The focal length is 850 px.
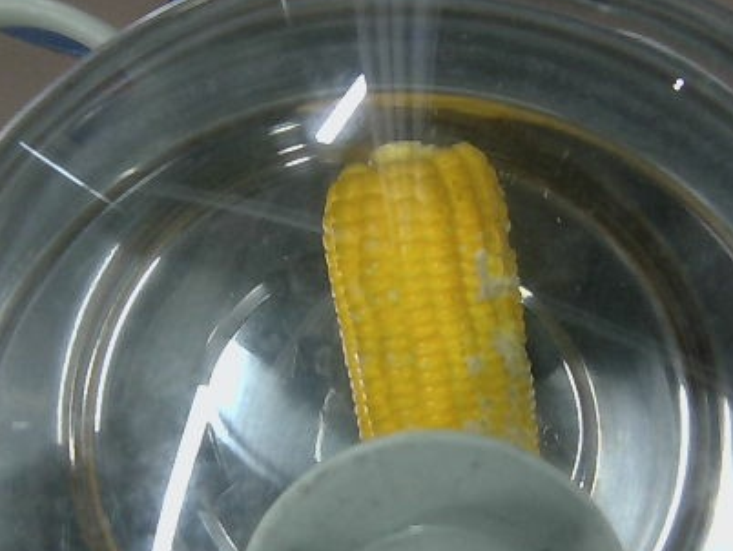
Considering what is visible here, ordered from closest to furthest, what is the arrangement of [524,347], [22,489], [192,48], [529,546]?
[529,546] → [192,48] → [22,489] → [524,347]

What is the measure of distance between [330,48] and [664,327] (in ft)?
0.439

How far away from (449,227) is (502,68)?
1.73 inches

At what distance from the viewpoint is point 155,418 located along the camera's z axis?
255mm

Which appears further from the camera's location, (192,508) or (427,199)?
(192,508)

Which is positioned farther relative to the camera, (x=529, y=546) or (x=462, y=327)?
(x=462, y=327)

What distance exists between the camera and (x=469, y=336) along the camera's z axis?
21.9 cm

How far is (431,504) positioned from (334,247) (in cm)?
9.9

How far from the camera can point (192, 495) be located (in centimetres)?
26.4

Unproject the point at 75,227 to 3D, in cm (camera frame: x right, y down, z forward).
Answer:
(-6.7, -1.1, 19.7)

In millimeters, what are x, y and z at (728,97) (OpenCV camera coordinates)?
(76, -37, 180)

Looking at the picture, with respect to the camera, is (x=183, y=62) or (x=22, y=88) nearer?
(x=183, y=62)

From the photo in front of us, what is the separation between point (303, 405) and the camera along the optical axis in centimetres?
27.3

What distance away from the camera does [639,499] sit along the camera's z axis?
26.9cm

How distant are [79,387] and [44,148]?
77 millimetres

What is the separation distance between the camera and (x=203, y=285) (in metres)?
0.248

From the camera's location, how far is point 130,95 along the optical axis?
182 mm

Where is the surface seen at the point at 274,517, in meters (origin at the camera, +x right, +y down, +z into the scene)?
(-0.015, 0.040, 0.139)

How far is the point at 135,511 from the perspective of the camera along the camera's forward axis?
0.822 ft

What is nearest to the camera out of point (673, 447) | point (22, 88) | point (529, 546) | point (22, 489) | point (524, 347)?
point (529, 546)

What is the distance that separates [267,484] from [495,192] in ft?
0.399

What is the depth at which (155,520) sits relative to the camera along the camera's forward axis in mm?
255

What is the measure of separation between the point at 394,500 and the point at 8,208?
4.08 inches
